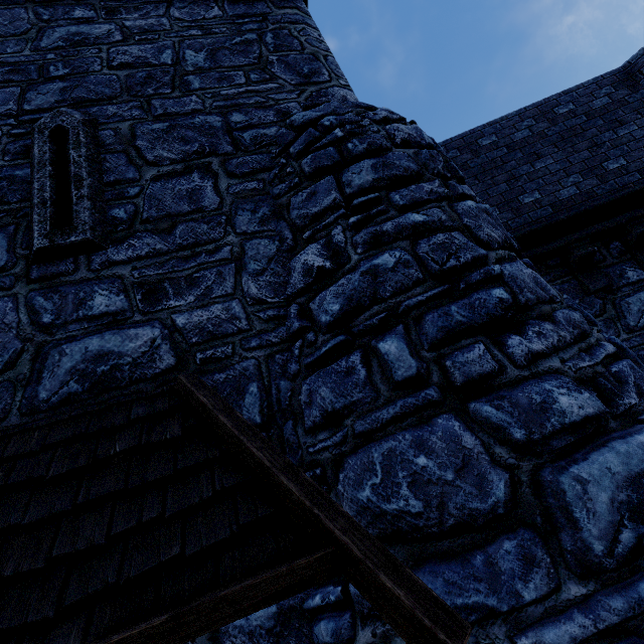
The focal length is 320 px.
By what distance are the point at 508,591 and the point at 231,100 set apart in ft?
17.6

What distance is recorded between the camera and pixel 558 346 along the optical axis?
2.35 m

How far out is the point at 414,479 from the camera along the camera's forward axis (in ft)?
6.43

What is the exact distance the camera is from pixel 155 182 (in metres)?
3.55

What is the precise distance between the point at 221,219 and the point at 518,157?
5764 millimetres

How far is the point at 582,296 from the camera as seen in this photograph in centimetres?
550

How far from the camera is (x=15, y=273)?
3010mm

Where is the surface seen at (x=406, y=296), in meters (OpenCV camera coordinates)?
(0.67, -0.20, 2.55)

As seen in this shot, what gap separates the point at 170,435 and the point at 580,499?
7.93 ft

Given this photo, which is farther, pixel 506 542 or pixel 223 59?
pixel 223 59

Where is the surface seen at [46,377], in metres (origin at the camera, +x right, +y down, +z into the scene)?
(-2.27, 0.46, 2.65)

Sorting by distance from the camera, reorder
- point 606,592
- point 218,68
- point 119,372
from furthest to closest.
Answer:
point 218,68 > point 119,372 > point 606,592

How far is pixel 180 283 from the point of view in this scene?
3.08m

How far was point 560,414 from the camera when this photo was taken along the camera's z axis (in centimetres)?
195

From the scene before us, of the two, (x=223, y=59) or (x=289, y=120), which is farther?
(x=223, y=59)

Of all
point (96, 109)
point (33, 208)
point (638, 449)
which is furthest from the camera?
point (96, 109)

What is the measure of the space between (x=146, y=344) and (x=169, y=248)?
1025 millimetres

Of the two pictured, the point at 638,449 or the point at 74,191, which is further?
the point at 74,191

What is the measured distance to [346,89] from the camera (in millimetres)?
4547

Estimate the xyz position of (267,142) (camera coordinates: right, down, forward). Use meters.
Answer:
(-0.67, -2.19, 3.92)

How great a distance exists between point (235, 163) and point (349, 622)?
14.0 ft

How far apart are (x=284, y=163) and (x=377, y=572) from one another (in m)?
3.77

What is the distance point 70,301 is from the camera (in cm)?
294
